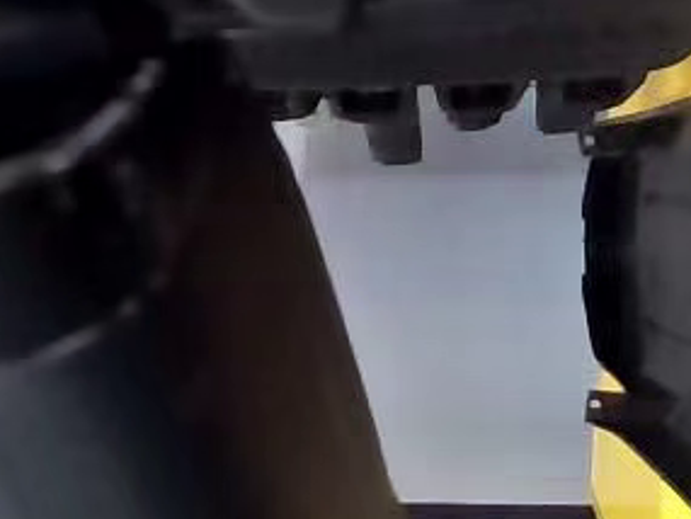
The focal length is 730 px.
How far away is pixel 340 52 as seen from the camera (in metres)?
0.07

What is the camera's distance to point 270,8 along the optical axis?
0.207 feet

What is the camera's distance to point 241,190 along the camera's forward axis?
0.06 metres

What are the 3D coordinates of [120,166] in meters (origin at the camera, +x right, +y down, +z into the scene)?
(-0.014, -0.006, 0.048)

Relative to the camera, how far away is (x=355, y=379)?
7.5 cm

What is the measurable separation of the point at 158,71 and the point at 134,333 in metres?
0.02

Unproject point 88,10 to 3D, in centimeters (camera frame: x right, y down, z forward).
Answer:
(-1.9, -1.8, 5.4)

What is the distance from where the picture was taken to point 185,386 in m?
0.05

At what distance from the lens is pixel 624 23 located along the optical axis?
0.228ft

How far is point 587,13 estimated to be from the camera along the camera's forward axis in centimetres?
6.6

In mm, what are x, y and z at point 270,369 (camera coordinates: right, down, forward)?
(-6, 9, 58)

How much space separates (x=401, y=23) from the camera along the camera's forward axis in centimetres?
6.6

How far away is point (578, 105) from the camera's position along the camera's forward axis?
0.12m

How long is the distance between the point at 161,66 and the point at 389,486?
1.97 inches
